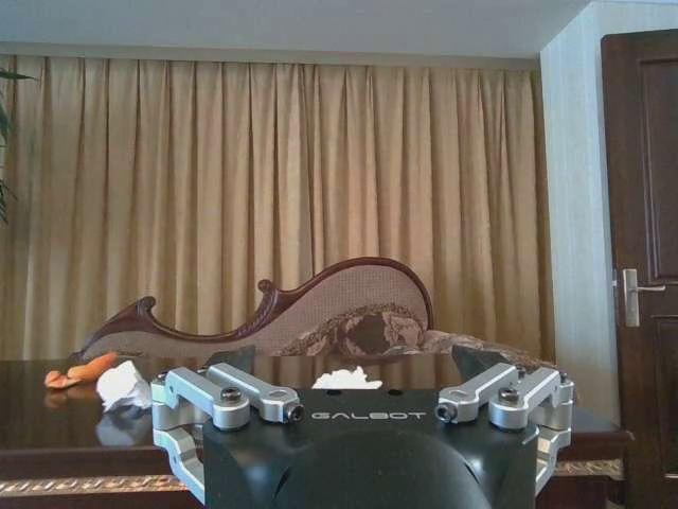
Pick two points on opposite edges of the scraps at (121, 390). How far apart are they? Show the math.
True span: about 5.2 cm
Edges: (101, 399), (145, 381)
Span in pixels = sqrt((145 - 101)^2 + (399 - 381)^2) = 48 px
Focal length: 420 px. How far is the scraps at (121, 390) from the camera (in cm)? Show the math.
Depth = focal length * true span / span in pixels = 420 * 5.2 / 48 = 45.5 cm
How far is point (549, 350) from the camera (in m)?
2.590
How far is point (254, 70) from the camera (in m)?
2.612
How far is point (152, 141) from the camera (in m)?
2.533
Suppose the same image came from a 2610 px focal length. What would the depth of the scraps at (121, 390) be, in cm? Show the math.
Depth = focal length * true span / span in pixels = 2610 * 5.2 / 48 = 282.8 cm
